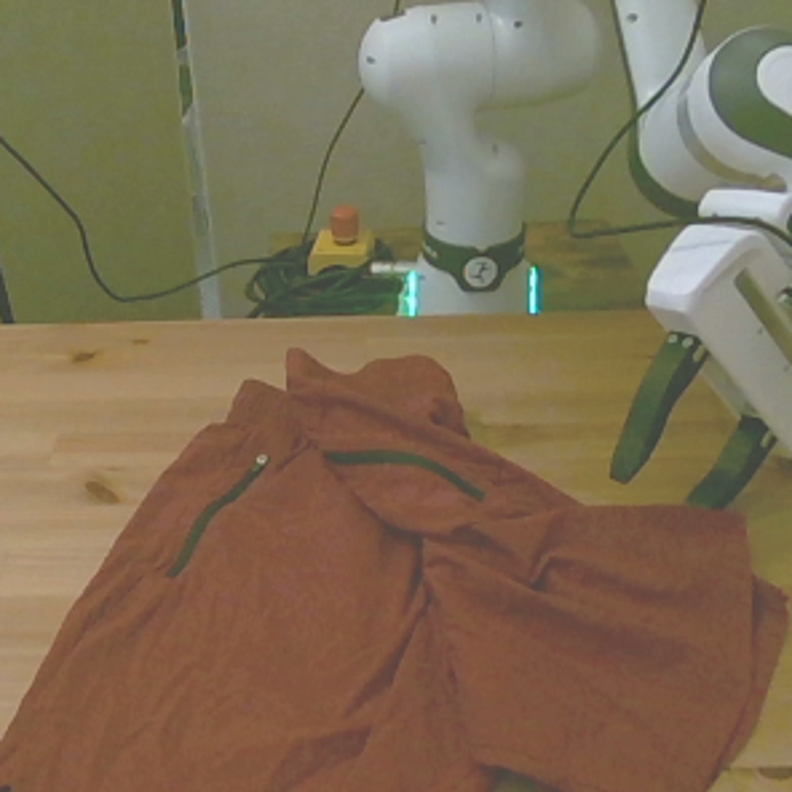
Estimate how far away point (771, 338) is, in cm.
67.8
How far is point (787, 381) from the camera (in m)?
0.698
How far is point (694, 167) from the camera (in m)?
0.731
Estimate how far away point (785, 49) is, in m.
0.666
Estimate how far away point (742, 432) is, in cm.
71.3
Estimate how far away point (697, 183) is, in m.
0.747
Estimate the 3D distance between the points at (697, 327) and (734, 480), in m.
0.125
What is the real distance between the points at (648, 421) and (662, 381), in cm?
2.7
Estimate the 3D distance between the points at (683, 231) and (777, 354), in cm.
10.7
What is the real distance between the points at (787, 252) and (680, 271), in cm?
7.6
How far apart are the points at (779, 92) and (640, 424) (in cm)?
23.0
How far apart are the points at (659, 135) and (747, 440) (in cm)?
22.9
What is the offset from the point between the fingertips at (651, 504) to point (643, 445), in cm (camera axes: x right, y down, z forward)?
-1.6, -4.0, -3.4
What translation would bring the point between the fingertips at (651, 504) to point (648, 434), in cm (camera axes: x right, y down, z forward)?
-1.3, -4.7, -3.4
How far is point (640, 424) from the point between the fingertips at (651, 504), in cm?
6.1
